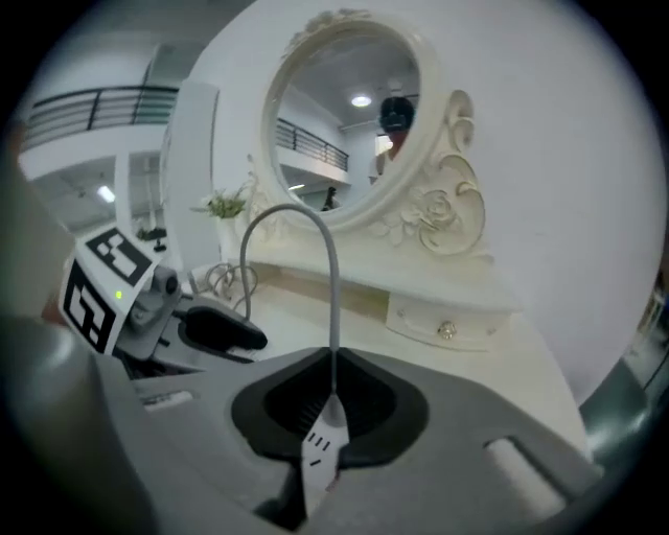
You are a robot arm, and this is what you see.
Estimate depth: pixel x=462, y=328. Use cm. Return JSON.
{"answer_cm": 16.2}
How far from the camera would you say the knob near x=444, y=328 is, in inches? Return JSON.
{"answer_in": 6.7}
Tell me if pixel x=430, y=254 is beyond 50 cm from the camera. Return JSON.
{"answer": false}
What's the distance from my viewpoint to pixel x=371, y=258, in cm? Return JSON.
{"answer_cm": 33.6}
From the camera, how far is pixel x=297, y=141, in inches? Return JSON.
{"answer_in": 129.0}
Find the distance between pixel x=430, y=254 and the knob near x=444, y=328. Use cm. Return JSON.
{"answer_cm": 14.7}
